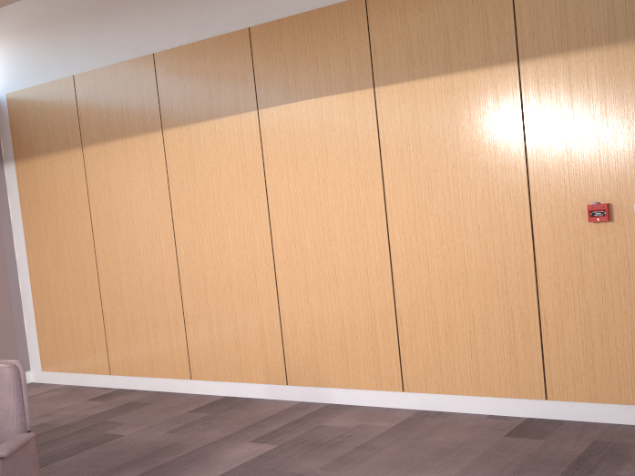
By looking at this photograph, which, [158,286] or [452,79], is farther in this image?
[158,286]

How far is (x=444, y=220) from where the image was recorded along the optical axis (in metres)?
5.68

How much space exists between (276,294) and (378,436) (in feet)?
5.46

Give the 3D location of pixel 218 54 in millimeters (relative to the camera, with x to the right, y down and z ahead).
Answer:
(-817, -1513, 6693)

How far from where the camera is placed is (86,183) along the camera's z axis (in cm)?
777

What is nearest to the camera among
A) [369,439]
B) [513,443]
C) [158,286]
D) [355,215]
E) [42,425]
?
[513,443]

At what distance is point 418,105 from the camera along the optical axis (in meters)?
5.71

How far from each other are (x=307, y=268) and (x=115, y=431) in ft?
6.40

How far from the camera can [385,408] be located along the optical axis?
6077 mm

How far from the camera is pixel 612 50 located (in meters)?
4.94

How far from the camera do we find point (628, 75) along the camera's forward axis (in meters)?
4.90

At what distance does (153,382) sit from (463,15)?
170 inches

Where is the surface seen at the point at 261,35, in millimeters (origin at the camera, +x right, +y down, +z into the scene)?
(-439, -1601, 6422)

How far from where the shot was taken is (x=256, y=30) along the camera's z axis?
21.2ft

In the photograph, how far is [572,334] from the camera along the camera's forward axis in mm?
5232

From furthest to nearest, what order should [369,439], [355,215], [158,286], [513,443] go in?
1. [158,286]
2. [355,215]
3. [369,439]
4. [513,443]

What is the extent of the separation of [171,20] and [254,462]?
12.7 feet

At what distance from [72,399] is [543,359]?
14.6 feet

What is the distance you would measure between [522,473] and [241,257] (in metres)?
3.14

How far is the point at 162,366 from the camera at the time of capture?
292 inches

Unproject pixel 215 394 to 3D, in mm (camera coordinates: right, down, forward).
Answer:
(-901, 1384, 7091)

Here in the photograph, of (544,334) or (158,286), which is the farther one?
(158,286)

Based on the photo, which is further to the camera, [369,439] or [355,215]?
[355,215]
